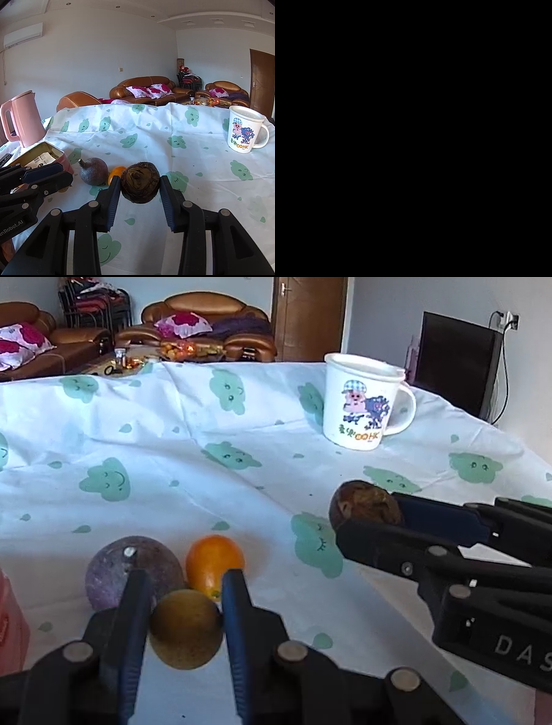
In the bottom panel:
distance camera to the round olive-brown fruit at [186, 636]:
0.109 m
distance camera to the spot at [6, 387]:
0.310 m
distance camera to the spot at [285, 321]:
4.032 m
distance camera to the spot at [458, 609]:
0.095 m
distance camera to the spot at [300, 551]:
0.256 m
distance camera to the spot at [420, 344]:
1.982 m
